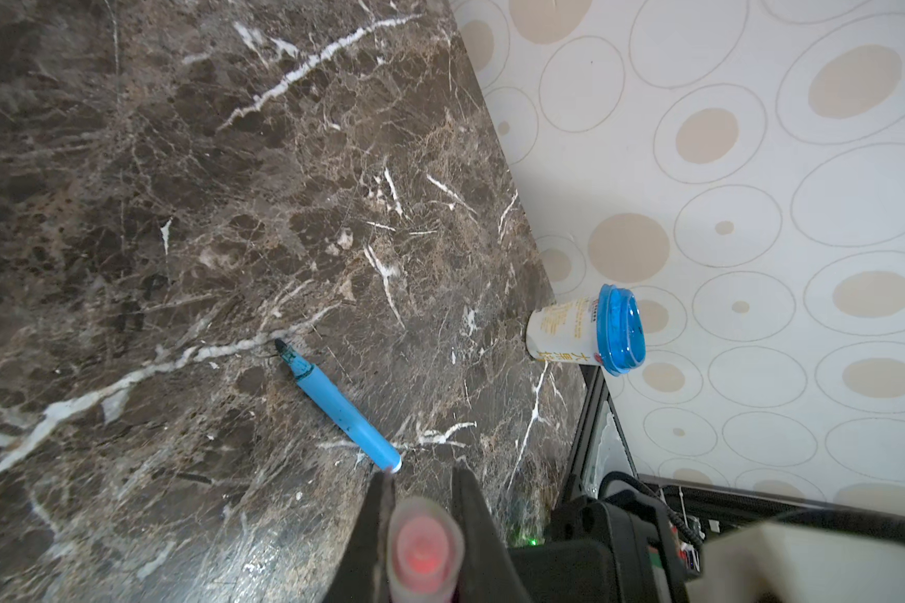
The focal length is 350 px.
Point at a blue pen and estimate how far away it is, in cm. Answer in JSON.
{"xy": [316, 385], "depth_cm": 21.2}
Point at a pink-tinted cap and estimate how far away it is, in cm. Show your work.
Location: (423, 541)
Edges: (394, 550), (449, 557)
Size in pixels = sqrt((449 - 394)^2 + (557 - 550)^2) = 55 px
Real size ≈ 1.0 cm
Distance from the camera = focal length * real size / size in pixels = 350 * 1.0 / 55 = 6.4 cm
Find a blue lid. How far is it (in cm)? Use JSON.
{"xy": [618, 320], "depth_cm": 36.7}
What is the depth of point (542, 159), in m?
0.519
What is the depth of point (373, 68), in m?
0.308
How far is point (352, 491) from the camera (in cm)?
23.2
